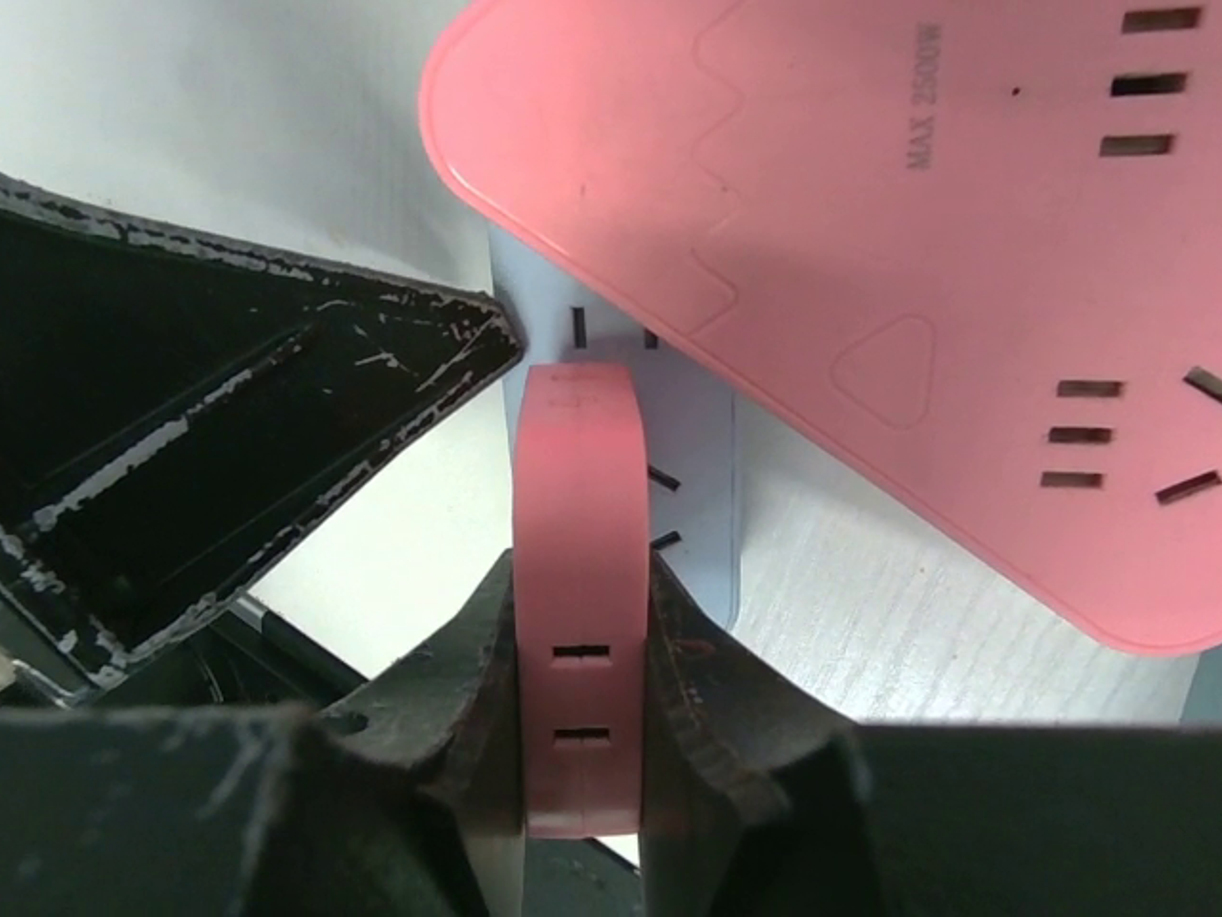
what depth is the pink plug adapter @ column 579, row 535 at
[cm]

Somewhere near 10.2 cm.

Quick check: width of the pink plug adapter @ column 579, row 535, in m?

The pink plug adapter @ column 579, row 535: about 0.017 m.

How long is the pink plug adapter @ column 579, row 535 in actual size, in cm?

I'd put the pink plug adapter @ column 579, row 535 at 6.7 cm.

